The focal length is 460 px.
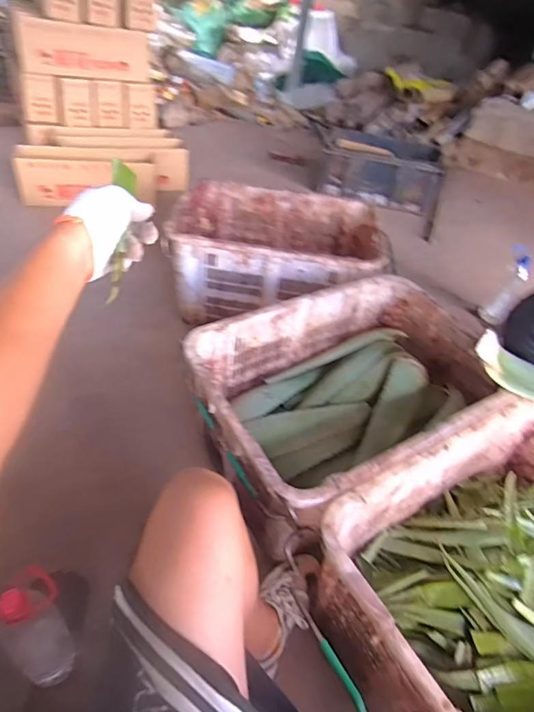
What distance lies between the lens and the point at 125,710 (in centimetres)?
44.7

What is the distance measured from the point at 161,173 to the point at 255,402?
5.345ft

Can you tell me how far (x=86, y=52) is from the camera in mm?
2211

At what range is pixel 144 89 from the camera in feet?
7.985

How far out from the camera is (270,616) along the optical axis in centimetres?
85.3

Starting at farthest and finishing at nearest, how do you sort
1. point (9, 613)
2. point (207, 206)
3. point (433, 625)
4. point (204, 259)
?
point (207, 206)
point (204, 259)
point (433, 625)
point (9, 613)

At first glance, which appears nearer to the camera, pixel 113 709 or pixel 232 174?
pixel 113 709

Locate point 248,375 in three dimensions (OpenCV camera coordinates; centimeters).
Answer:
(-4.8, 5.3, 122.7)

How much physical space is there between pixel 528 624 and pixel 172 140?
246.5 centimetres

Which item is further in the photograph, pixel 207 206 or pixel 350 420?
pixel 207 206

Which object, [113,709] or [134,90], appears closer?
[113,709]

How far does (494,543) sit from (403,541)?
173 mm

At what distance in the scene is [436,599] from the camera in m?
0.837

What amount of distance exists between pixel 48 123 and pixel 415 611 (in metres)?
2.679

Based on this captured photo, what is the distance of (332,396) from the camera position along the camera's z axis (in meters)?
1.258

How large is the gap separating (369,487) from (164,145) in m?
2.179

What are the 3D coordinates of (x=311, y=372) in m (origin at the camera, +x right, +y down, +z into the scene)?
(0.125, 0.045, 1.278)

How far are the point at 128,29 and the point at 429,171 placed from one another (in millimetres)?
1754

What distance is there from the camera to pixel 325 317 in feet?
4.158

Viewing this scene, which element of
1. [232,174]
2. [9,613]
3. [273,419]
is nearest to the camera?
[9,613]

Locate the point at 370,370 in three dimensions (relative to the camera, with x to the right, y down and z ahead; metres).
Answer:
(0.284, 0.039, 1.264)

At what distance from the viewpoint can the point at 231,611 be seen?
52.6 cm

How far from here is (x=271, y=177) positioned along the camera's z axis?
230.5 centimetres
